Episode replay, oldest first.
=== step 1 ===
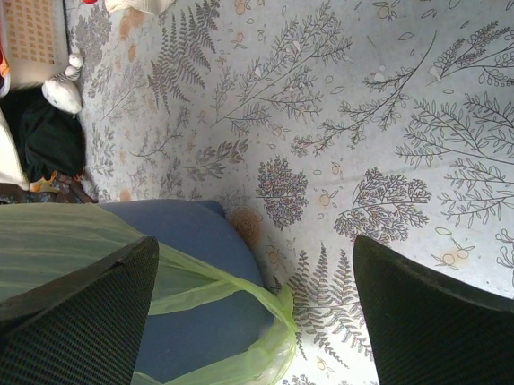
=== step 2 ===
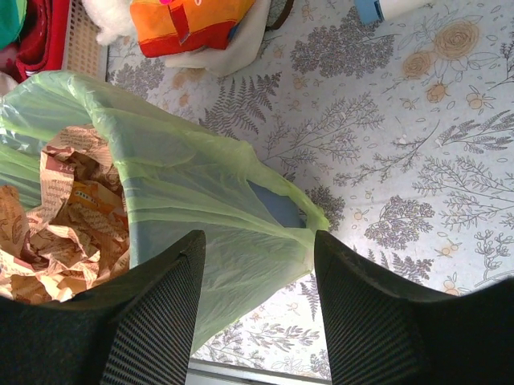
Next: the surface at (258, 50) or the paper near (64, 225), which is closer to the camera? The paper near (64, 225)
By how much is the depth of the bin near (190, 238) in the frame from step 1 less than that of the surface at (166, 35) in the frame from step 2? 18.9 cm
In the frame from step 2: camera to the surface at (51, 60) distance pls 50.2 cm
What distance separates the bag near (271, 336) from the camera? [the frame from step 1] 27.4 cm
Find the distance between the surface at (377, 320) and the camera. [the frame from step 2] 6.7 cm
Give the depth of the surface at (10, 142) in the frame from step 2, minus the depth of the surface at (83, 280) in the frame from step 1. 17.2 cm
